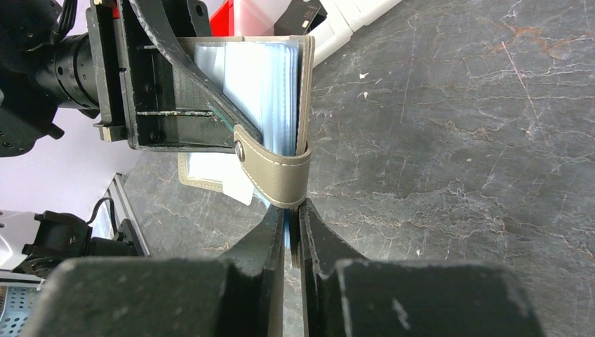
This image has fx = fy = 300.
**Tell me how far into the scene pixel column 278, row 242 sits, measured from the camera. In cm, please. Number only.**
9.4

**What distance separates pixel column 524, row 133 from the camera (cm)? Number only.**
19.9

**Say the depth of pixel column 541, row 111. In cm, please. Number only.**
19.7

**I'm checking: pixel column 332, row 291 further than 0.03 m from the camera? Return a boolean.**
True

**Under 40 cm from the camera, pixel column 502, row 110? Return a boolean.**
True

